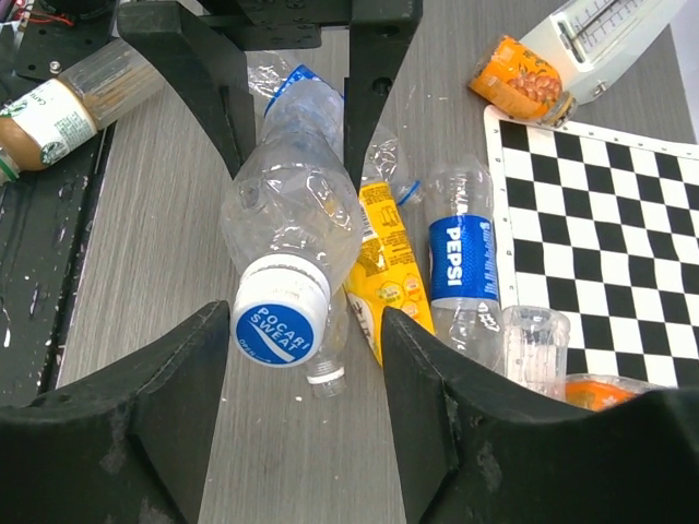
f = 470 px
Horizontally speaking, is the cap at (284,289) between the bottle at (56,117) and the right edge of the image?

Yes.

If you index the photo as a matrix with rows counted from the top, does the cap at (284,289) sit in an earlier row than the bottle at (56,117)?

No.

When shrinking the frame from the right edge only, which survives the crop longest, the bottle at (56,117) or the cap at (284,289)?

The bottle.

